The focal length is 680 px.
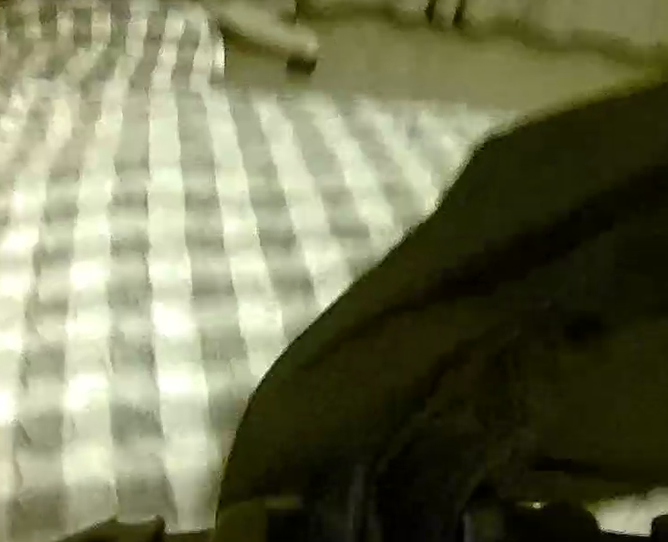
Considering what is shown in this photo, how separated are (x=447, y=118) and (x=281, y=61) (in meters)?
1.14

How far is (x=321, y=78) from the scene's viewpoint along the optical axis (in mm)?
1450

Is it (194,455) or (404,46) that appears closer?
(194,455)

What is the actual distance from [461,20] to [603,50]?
1.528 feet

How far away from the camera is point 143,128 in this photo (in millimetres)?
361

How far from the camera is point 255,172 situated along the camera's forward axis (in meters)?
0.34

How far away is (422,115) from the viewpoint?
431 millimetres

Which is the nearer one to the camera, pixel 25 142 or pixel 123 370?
pixel 123 370

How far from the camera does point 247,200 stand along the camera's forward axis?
32.1 centimetres

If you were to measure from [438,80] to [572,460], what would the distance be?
4.748 ft

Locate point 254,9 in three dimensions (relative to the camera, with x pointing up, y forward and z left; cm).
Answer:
(58.7, 144.8, 18.7)

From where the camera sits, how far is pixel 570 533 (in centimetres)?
8.8

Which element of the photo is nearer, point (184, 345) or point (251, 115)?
point (184, 345)

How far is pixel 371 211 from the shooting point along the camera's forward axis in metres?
0.33

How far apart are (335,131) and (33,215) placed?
184 mm

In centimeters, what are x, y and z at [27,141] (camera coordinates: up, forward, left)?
(7.6, 36.2, 17.8)

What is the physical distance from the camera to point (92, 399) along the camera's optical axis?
0.21 meters
